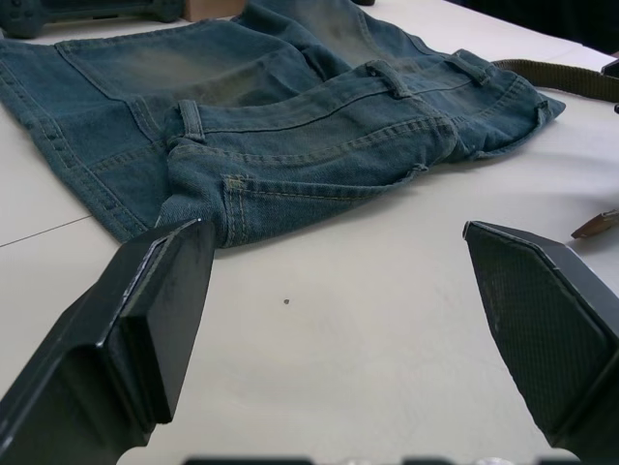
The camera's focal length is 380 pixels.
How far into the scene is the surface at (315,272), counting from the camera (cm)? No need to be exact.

around 21 cm

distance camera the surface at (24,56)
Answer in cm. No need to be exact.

around 37 cm

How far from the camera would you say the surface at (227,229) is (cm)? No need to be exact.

around 22 cm

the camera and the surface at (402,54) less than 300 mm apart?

no

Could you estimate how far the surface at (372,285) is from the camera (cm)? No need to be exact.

around 21 cm

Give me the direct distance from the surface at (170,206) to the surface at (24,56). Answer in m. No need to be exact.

around 0.29 m

